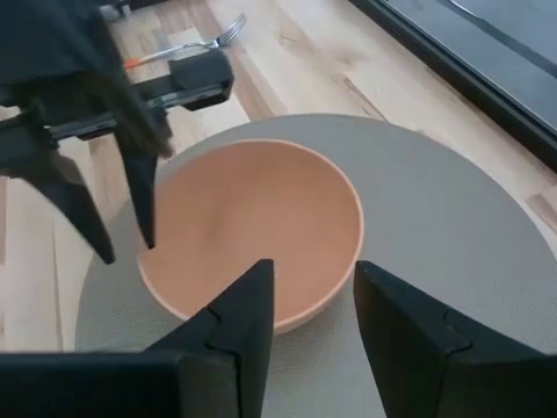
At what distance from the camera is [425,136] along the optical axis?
14.81 inches

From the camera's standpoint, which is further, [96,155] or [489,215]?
[96,155]

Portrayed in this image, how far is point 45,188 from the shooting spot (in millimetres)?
208

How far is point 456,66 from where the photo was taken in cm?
41.3

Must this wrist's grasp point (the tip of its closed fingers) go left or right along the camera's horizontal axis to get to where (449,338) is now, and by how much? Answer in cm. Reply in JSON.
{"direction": "right", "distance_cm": 1.8}

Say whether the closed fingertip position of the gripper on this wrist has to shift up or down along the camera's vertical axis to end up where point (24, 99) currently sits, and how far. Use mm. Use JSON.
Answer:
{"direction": "up", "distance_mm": 76}

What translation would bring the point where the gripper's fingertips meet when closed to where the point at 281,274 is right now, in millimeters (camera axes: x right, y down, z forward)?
(-9, 31, 179)

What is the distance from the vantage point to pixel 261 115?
0.418m

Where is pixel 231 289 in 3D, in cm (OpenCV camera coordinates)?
(-1.1, 1.8, 8.4)

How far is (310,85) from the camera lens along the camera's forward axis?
1.458ft

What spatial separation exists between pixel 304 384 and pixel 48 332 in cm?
20.0

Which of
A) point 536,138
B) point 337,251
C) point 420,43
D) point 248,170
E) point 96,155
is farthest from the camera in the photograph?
point 420,43

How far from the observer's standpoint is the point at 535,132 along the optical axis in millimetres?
342

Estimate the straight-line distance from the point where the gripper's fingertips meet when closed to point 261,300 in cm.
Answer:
3.2

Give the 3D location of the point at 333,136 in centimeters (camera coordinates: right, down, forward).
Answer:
(5.6, -7.4, 38.5)

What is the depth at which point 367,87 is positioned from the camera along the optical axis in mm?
432

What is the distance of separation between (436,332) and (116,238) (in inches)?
12.52

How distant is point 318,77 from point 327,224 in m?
0.251

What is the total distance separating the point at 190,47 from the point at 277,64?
0.433ft

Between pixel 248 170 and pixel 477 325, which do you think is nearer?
pixel 477 325

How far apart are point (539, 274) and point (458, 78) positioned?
23.1cm

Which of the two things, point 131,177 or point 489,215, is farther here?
point 489,215

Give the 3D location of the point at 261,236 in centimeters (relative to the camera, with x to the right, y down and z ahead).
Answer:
(-1.4, 2.2, 30.6)

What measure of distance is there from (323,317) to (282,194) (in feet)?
0.321

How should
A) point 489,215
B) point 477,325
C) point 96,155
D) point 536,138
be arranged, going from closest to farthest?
point 477,325
point 489,215
point 536,138
point 96,155

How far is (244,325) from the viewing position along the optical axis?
2.64 inches

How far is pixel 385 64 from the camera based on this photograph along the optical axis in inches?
17.97
